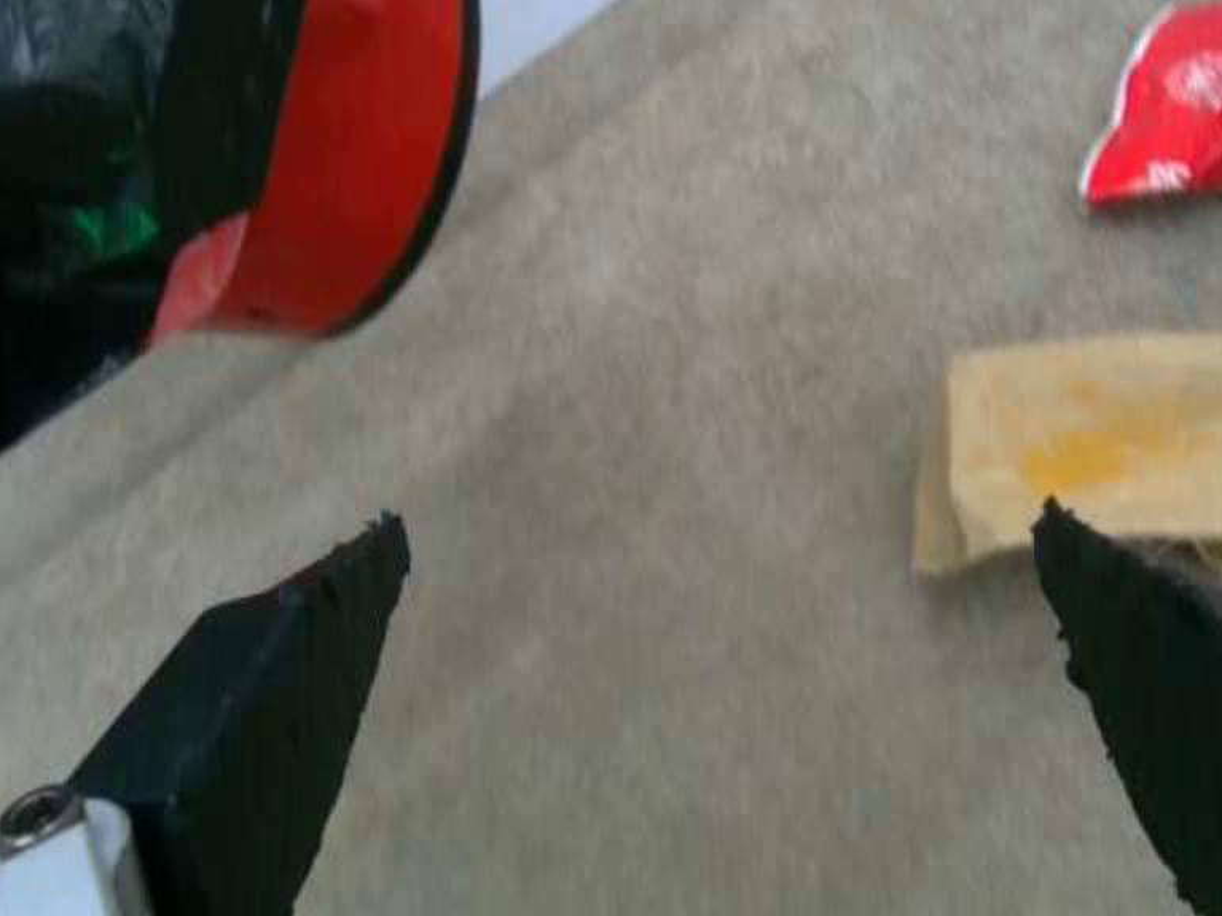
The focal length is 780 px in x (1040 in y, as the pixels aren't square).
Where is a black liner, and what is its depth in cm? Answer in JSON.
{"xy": [223, 763], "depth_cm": 7.7}
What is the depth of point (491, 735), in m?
0.428
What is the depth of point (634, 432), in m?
0.503
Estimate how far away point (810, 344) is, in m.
0.511
